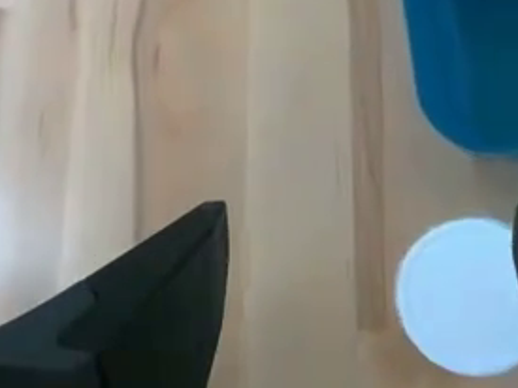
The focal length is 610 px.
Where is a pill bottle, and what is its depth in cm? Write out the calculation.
Location: (468, 296)
Opposite edges: (443, 224), (477, 376)
Span in the image = sqrt((477 - 443)^2 + (376 - 224)^2) = 156 px
Actual span: about 3.5 cm
Depth = focal length * actual span / span in the image = 610 * 3.5 / 156 = 13.7 cm
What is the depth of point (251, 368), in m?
0.23
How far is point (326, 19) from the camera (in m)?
0.25
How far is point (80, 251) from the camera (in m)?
0.26
